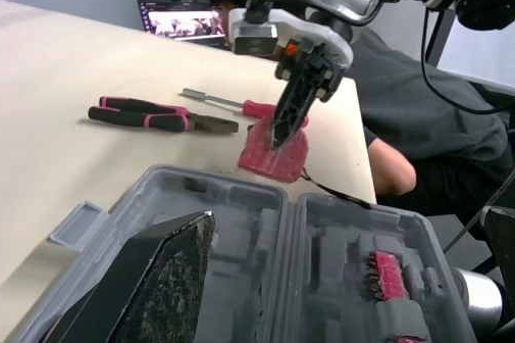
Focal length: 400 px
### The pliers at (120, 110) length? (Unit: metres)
0.150 metres

